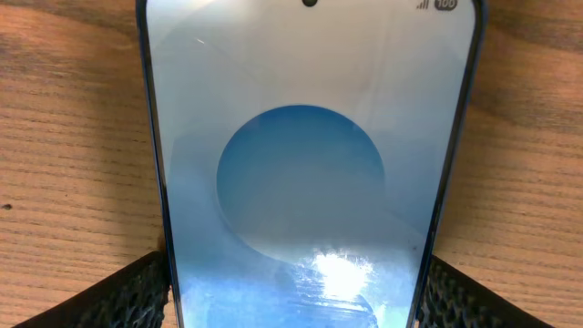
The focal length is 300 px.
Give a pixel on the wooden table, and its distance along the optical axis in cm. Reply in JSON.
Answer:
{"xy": [74, 137], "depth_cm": 8.2}

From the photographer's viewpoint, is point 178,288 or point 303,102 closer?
point 303,102

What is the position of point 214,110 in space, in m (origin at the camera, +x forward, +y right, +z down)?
(0.073, -0.020, -0.013)

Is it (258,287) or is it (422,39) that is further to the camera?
(258,287)

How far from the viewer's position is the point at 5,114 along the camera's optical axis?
0.263 ft

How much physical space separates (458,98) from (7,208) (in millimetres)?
134

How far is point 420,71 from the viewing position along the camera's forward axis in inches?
2.76

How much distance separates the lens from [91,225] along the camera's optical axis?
92mm

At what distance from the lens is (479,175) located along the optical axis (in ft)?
0.279

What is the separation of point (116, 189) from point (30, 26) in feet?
0.151

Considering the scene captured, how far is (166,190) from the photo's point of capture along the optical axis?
0.269 feet

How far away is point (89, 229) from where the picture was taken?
0.303 feet

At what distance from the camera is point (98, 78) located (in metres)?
0.077

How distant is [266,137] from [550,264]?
0.332 feet

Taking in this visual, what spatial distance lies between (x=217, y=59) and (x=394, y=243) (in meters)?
0.069

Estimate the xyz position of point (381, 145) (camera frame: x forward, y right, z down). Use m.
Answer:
(0.075, 0.022, -0.005)

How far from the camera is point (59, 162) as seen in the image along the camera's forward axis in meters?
0.085
